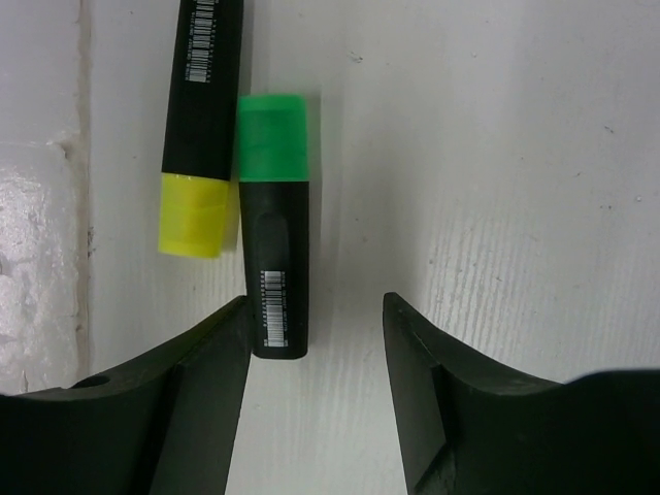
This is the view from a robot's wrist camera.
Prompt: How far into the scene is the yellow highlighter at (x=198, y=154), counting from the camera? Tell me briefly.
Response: Close to 15.5 centimetres.

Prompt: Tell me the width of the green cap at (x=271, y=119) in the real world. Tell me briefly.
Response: About 2.6 centimetres.

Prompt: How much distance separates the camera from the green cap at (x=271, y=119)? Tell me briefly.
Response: I'd say 15.1 centimetres.

